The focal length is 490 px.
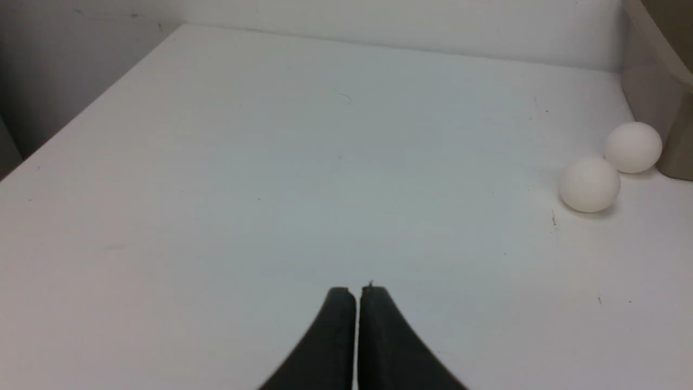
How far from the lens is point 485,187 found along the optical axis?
366 mm

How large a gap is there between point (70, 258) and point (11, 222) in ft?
0.179

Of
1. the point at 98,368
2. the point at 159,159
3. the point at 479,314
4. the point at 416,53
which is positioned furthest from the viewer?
the point at 416,53

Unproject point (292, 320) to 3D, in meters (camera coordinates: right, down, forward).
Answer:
(-0.031, 0.065, 0.267)

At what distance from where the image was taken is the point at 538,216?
34.4 centimetres

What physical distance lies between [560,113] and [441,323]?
278 millimetres

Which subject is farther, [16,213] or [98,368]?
[16,213]

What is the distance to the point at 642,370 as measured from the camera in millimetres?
257

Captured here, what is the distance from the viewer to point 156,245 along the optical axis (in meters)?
0.302

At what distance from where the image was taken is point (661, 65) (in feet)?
1.125

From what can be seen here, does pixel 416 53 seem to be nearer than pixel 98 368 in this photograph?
No

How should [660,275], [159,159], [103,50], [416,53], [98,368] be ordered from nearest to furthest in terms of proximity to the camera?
[98,368]
[660,275]
[159,159]
[416,53]
[103,50]

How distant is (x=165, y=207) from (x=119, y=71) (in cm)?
41.4

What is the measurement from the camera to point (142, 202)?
330 millimetres

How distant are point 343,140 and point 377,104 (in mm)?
68

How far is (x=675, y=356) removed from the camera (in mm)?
265

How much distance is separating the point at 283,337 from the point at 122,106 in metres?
0.271

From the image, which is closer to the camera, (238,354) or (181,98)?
(238,354)

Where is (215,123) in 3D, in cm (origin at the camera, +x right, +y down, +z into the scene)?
(-11.1, -6.5, 40.8)

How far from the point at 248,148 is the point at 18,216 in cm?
15.8

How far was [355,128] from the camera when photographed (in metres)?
0.415

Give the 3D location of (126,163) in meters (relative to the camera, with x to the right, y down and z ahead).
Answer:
(-0.163, -0.028, 0.360)

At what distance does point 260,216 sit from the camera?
0.327 metres
